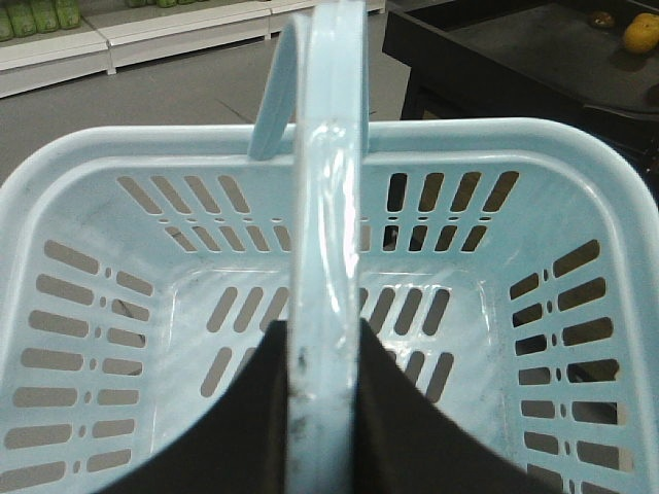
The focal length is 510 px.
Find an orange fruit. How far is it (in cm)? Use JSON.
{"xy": [642, 35], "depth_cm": 125.5}
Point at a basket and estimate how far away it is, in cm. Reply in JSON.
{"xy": [509, 232], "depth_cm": 28.5}
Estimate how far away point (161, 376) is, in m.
0.33
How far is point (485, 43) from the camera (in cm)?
123.4
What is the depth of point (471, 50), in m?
1.05
